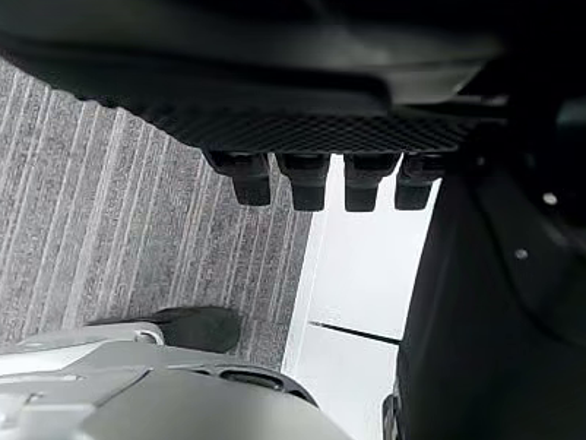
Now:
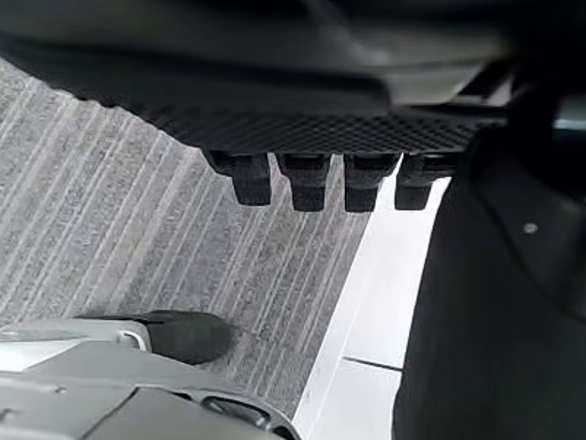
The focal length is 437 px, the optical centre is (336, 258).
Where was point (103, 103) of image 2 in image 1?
on the gripper
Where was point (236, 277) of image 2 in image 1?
[191, 257]
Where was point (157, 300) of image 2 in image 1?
[114, 295]
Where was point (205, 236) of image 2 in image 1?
[150, 221]
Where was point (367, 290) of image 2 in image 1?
[322, 249]
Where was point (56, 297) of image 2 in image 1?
[12, 310]
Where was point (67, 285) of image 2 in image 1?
[20, 296]
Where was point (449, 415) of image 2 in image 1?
on the gripper
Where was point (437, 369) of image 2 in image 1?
on the gripper
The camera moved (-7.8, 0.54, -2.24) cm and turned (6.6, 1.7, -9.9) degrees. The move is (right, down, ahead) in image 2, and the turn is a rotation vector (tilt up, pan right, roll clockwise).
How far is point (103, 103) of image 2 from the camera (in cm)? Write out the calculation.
In image 1: it moves with the camera, so can't triangulate
Depth by eye ≈ 6.7 cm
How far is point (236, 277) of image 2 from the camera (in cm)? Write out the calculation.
In image 1: (191, 257)
Lens distortion: small
With the camera's turn undone = (191, 257) rotated by (-6.6, -1.7, 9.9) degrees = (174, 281)
Parallax in x = 174 − 236 = -62 px
Pixels from centre = 174 − 336 = -162 px
Depth = (focal length × move right − pixels from centre × move ahead) ÷ parallax = (437 × (-7.8) − (-162) × (-2.24)) ÷ (-62) = (-3408.6 − 362.88) ÷ (-62) = -3771.48 ÷ (-62) = 60.8 cm
